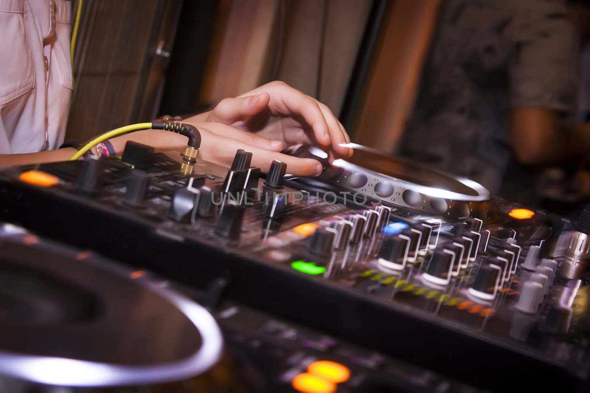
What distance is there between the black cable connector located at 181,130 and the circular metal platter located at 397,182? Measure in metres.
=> 0.202
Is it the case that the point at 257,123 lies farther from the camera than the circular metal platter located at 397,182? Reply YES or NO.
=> YES
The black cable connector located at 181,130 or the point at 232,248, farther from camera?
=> black cable connector located at 181,130
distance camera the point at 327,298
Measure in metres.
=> 0.521
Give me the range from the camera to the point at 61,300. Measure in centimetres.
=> 45.4
